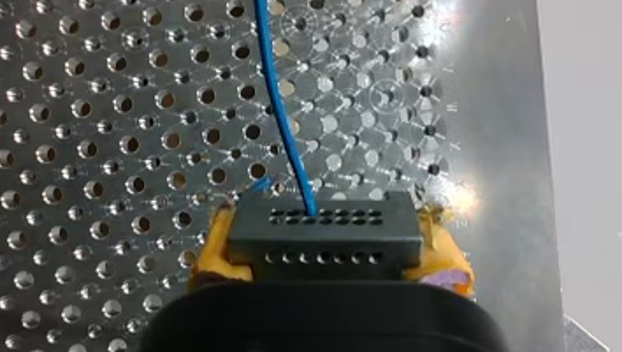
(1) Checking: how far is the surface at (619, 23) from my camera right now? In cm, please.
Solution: 29.6
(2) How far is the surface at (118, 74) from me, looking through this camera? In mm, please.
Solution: 281
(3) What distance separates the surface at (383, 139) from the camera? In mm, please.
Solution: 285
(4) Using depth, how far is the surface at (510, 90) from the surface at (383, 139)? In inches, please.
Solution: 3.0
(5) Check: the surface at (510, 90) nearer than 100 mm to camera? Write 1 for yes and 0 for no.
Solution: 0
